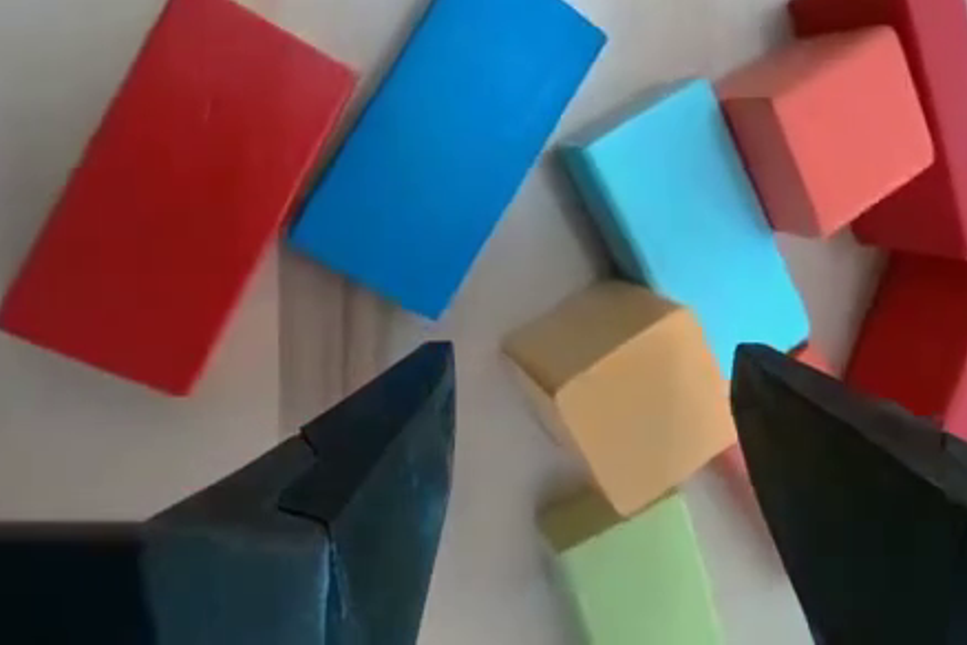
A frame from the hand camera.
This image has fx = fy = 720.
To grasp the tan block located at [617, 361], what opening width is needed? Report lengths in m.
~0.030 m
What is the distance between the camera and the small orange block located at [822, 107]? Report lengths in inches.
~5.0 in
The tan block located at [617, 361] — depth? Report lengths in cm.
~12.0 cm
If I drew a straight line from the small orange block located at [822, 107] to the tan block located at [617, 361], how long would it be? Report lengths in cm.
~5.8 cm
